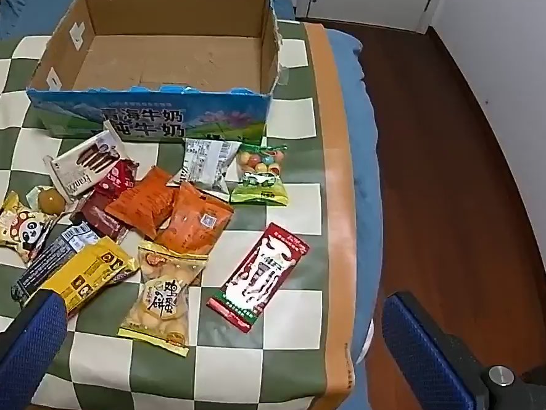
To fit around the orange pack at x=200, y=217, the fingers should spread 7.1 cm.
Of the yellow pack at x=97, y=262 and the cardboard box at x=165, y=61, the one sitting further away is the cardboard box.
From the lens, the orange pack at x=200, y=217 is about 52.0 cm away.
As the crow flies, the orange pack at x=200, y=217 to the yellow pack at x=97, y=262 is 15.2 cm.
